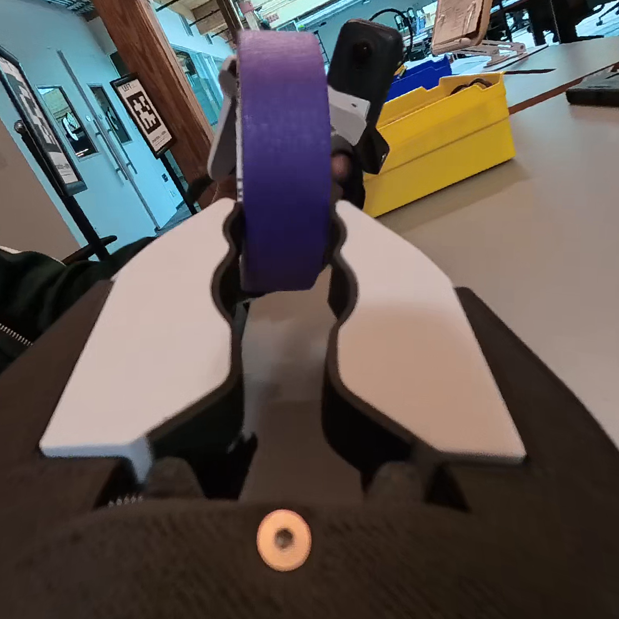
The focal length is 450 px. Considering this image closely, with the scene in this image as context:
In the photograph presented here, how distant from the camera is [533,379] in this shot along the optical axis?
81 millimetres

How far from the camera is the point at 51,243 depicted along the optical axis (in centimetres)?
370.6

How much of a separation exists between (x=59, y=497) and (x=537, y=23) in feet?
15.244

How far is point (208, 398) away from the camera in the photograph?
0.241 ft

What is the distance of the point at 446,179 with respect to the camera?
52.9 centimetres

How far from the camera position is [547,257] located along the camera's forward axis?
340mm

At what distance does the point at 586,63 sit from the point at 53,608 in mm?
1010

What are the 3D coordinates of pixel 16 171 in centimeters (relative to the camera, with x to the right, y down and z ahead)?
(-244.1, -117.7, 343.9)

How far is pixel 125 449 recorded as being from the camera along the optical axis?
67 millimetres

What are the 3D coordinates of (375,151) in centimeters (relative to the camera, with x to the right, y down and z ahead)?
(3.7, -9.1, 24.0)

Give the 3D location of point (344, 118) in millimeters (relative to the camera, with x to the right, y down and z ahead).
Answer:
(16, -93, 201)

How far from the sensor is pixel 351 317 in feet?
0.292

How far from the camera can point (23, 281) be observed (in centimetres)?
40.0

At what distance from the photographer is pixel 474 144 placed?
50.8 cm
